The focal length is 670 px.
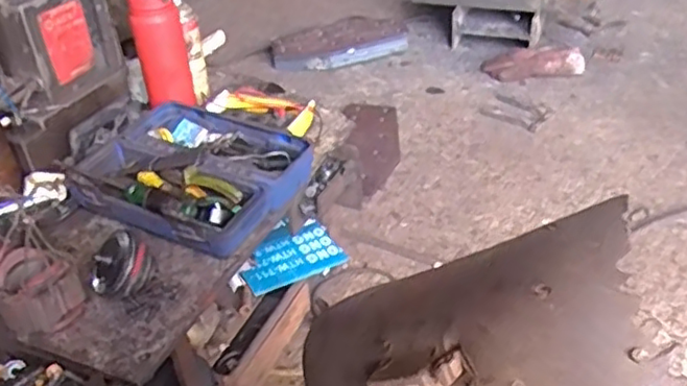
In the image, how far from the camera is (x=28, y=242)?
2.538ft

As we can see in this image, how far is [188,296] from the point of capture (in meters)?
0.810

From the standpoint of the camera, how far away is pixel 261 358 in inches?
41.54

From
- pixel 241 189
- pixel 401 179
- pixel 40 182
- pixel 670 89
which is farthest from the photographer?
pixel 670 89

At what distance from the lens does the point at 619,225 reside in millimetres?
322

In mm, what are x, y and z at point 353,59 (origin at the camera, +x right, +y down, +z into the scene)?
(30, -403, 2021)

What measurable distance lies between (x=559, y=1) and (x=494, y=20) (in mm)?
203

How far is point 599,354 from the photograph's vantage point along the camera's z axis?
0.949 feet

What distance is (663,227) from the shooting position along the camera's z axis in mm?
1345

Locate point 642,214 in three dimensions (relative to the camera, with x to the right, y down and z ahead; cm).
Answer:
(61.4, 4.4, 136.8)

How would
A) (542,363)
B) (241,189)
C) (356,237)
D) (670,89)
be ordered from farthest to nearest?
1. (670,89)
2. (356,237)
3. (241,189)
4. (542,363)

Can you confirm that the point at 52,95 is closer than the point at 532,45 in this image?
Yes

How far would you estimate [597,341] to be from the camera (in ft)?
0.952

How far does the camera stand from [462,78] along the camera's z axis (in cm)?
194.9

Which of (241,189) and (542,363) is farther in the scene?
(241,189)

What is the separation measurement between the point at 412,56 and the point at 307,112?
3.491 feet

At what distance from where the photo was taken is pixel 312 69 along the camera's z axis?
6.634ft

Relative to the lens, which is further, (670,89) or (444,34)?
(444,34)

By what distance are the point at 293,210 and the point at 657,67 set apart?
142.7 cm

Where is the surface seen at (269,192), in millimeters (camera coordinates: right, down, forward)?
(-99, -1, 900)

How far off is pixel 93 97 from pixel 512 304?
0.959 meters

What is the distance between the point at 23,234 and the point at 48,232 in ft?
0.640

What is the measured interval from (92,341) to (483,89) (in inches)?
54.79
